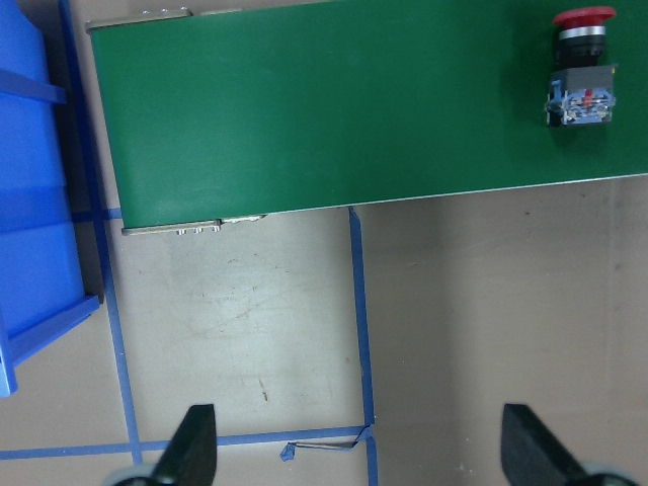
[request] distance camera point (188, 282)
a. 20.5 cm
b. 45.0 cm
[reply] b
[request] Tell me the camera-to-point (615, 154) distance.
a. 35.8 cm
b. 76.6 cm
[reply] a
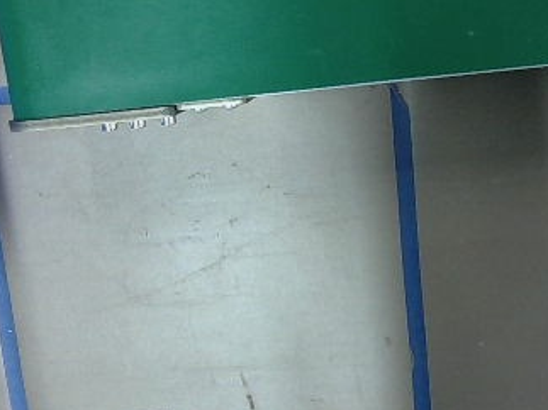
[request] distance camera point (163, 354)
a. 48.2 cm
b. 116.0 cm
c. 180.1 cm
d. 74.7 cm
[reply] a
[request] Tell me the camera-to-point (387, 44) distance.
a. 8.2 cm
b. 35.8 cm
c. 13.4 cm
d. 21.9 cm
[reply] b
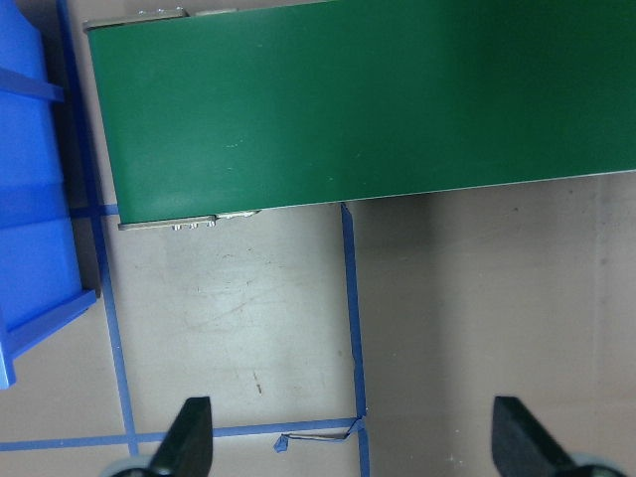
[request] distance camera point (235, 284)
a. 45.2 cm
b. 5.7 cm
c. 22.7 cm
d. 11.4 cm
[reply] a
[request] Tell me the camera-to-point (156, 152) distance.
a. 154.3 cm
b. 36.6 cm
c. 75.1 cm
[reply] b
